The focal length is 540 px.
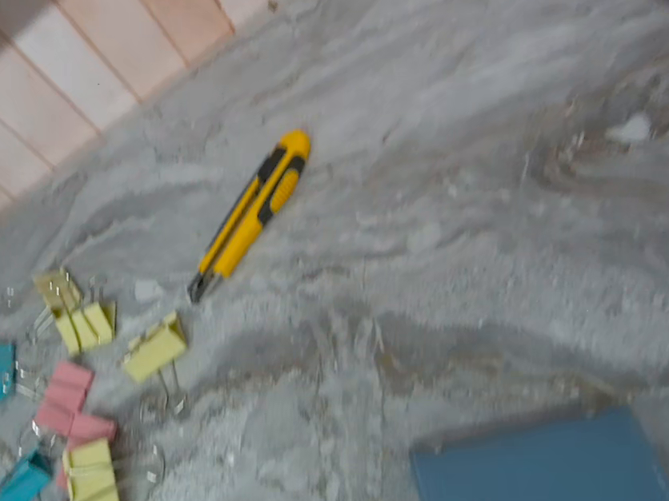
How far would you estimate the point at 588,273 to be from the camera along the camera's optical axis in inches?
13.47

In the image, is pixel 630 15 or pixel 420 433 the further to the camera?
pixel 630 15

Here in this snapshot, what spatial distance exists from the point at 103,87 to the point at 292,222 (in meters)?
0.295

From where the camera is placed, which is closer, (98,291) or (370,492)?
(370,492)

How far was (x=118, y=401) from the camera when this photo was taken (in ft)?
1.359

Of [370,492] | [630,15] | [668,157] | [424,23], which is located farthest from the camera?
[424,23]

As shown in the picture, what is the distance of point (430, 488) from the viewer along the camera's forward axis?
0.302 meters

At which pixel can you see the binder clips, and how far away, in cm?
(94, 489), 35.8 cm

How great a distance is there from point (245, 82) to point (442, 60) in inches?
7.37

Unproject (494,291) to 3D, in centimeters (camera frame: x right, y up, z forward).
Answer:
(9.0, -2.2, 35.4)

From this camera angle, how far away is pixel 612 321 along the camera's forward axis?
32.7 cm

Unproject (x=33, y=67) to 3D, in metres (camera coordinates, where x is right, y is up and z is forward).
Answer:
(-0.320, 0.183, 0.511)

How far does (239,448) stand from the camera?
1.193 feet

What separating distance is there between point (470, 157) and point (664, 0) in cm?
15.1

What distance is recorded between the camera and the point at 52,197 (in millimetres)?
565

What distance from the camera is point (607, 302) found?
1.090ft

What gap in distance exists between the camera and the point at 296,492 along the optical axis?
340mm

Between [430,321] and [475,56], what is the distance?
0.199m
